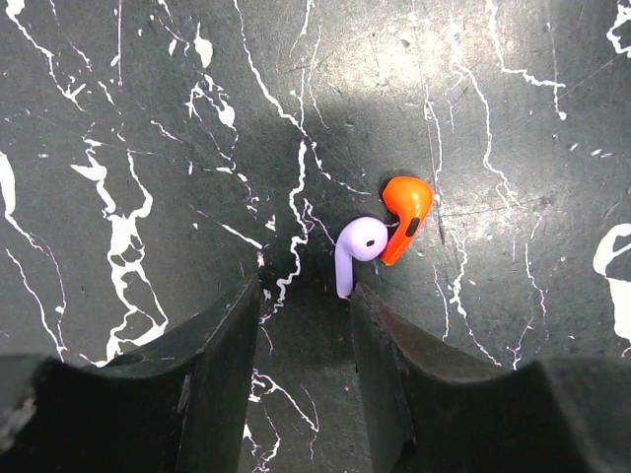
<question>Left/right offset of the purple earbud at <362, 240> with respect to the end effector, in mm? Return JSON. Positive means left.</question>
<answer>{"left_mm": -20}</answer>
